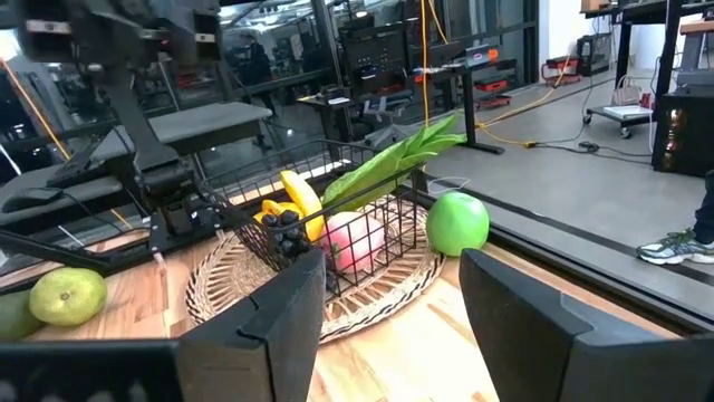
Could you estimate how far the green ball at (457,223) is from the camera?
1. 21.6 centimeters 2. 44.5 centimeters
2.
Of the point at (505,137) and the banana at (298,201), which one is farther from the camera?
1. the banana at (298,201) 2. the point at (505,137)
2.
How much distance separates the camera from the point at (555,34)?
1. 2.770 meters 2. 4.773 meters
2.
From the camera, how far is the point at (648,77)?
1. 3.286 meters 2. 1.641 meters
1.
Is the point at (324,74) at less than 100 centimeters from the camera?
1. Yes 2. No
2.
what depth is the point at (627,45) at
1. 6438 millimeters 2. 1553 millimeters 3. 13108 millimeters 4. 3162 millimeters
4.
